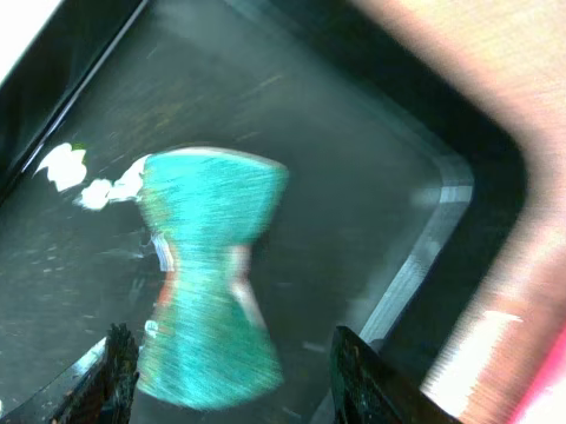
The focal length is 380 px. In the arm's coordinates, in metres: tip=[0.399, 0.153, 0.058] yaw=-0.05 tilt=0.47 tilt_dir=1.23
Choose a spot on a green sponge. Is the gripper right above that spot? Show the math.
Green sponge: at (212, 187)
Where the gripper would land: (207, 290)
Offset right in the picture ≈ 0.000 m
Offset up in the picture ≈ 0.042 m
Picture right, in the arm's axes = (cos(yaw), sin(yaw)) = (cos(-0.05), sin(-0.05)) = (0.999, -0.050)
Picture up, in the arm's axes = (-sin(yaw), cos(yaw)) = (0.050, 0.999)
Move = offset right × picture right + offset up × picture up = 0.000 × (0.999, -0.050) + 0.042 × (0.050, 0.999) = (0.002, 0.042) m
New position = tip + move = (0.399, 0.153) + (0.002, 0.042) = (0.401, 0.195) m
Length of the move = √(0.002² + 0.042²) = 0.042 m
Lined up (within 0.02 m)? 0.042 ≥ 0.02, so no
